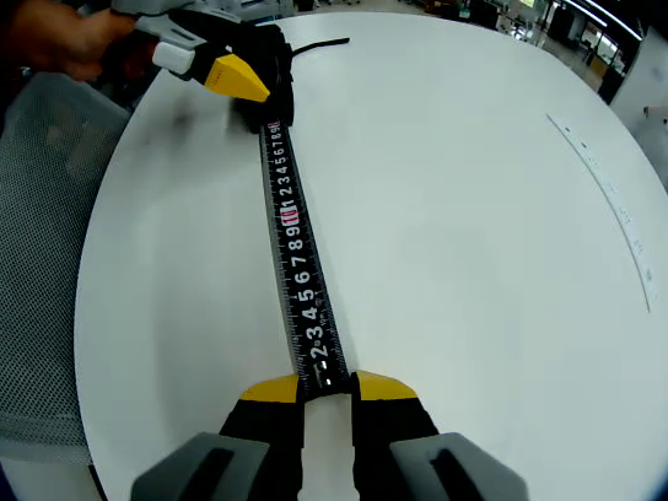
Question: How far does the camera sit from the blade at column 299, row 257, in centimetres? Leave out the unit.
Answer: 13.4

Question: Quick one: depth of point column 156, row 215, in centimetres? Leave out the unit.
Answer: 17.2

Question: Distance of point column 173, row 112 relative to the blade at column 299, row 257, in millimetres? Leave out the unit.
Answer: 267

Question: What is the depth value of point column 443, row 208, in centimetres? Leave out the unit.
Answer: 16.7

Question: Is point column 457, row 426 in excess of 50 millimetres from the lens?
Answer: yes

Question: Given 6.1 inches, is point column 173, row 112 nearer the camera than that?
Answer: no

